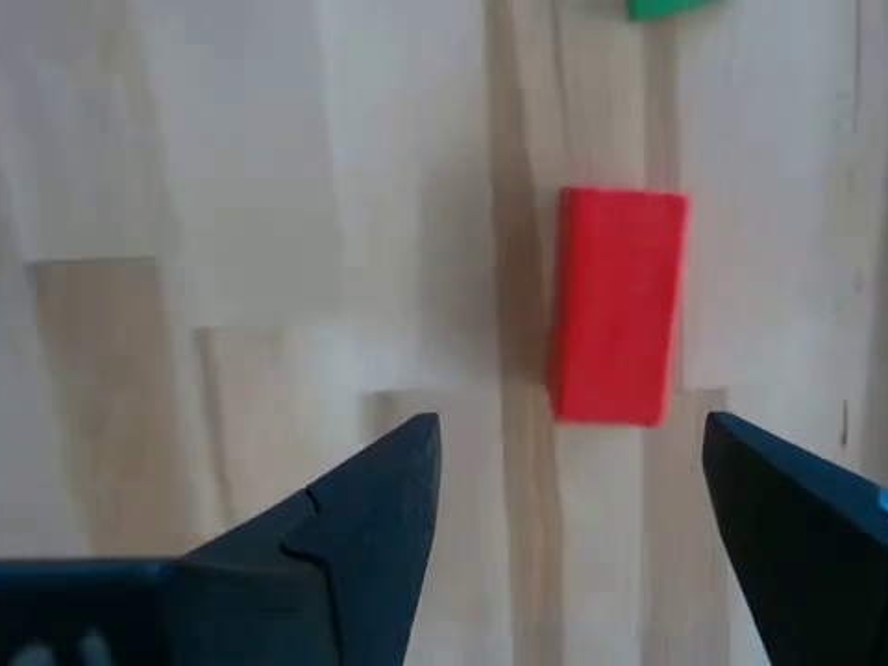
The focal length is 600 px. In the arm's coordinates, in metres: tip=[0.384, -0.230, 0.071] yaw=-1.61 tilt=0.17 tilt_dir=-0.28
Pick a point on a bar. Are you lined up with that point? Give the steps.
Bar: pixel (618, 304)
Spot straight below the gripper: (556, 369)
Gap right in the picture ~ 0.015 m
Gap up in the picture ~ 0.018 m
Picture right, in the arm's axes = (cos(yaw), sin(yaw)) = (cos(-1.61), sin(-1.61)) = (-0.039, -0.999)
Picture up, in the arm's axes = (-sin(yaw), cos(yaw)) = (0.999, -0.039)
Move = gap right * picture right + gap up * picture up = 0.015 * (-0.039, -0.999) + 0.018 * (0.999, -0.039) = (0.017, -0.016) m
Target = tip + move = (0.384, -0.230) + (0.017, -0.016) = (0.401, -0.246) m
Distance to move = sqrt(0.017**2 + (-0.016)**2) = 0.023 m
Lined up (within 0.02 m)? 0.023 >= 0.02, so no
